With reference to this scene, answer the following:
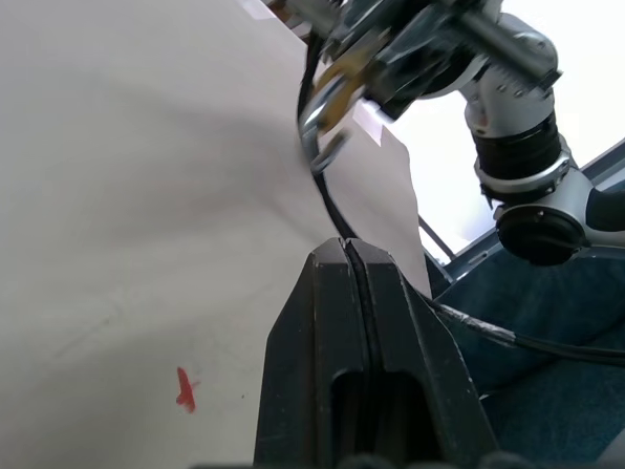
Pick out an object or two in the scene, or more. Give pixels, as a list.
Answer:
- padlock (336, 85)

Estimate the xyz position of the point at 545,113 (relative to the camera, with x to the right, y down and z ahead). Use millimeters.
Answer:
(155, -80, 274)

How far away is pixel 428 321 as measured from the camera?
0.070 meters

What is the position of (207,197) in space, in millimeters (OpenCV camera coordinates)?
(-58, -20, 227)

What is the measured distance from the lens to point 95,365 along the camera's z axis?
13.1 centimetres

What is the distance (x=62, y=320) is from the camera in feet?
0.433

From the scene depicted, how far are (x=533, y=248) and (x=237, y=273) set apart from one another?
25.1cm

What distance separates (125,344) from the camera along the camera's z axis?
0.142m

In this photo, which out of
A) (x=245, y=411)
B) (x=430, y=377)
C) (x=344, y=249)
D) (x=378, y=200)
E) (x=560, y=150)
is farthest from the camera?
(x=378, y=200)

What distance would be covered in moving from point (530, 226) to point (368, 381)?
312mm

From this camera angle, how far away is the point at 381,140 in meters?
0.589

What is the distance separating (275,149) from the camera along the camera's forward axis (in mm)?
325

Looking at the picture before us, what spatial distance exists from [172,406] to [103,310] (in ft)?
0.135

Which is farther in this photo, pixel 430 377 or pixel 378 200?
pixel 378 200

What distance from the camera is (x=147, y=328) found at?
152mm

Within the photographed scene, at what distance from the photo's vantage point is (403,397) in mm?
62

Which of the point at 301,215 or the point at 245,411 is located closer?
the point at 245,411

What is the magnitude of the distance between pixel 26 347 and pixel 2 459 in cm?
3.0
